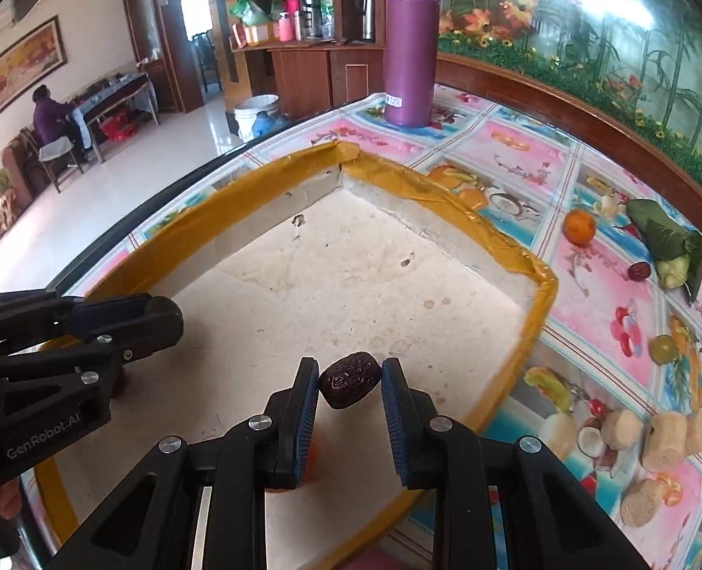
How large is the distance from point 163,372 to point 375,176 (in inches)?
7.48

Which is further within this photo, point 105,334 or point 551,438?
point 551,438

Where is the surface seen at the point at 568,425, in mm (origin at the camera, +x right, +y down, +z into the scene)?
(124, 79, 123)

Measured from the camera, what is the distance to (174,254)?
0.549 ft

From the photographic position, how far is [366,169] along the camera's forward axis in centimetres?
20.3

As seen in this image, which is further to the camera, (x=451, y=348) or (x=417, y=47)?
(x=417, y=47)

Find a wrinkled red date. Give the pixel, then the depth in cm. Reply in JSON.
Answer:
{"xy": [350, 385], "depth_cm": 11.2}

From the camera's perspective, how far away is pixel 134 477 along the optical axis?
4.6 centimetres

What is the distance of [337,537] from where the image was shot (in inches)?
3.91

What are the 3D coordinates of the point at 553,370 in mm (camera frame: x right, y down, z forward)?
(121, 51, 144)

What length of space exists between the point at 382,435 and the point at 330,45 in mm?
1483

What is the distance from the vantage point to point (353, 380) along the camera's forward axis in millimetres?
112

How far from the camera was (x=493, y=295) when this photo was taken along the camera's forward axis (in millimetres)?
174

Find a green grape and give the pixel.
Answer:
(663, 349)

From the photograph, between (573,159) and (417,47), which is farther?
(573,159)

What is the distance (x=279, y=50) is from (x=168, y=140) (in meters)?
1.797

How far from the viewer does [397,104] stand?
31.8cm

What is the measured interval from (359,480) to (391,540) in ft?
0.118

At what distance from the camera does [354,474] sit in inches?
4.67
